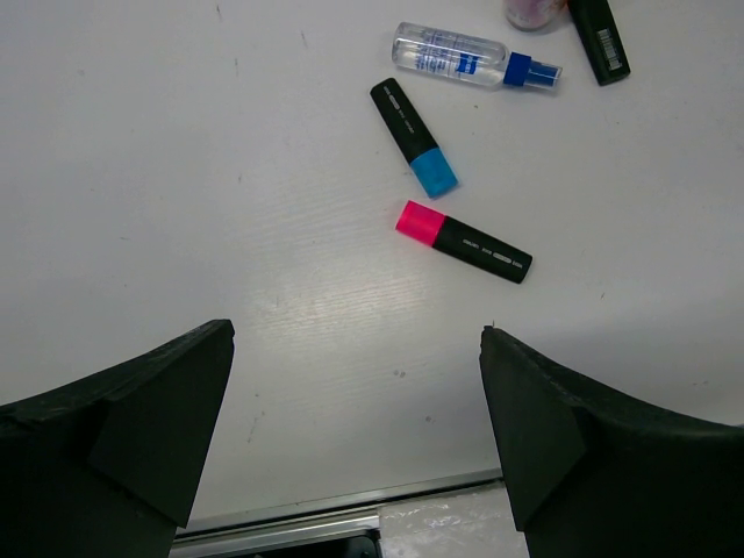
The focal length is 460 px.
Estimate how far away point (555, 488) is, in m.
0.087
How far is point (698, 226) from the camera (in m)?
0.338
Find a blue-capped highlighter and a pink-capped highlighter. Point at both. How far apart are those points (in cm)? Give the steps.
Blue-capped highlighter: pixel (407, 127), depth ≈ 36.0 cm
Pink-capped highlighter: pixel (422, 223), depth ≈ 34.9 cm
Offset across the image ≈ 7.8 cm
Depth offset = 36.0 - 34.9 = 1.1 cm
Distance = sqrt(offset across the image^2 + depth offset^2) = sqrt(7.8^2 + 1.1^2) = 7.9 cm
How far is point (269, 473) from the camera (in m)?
0.364
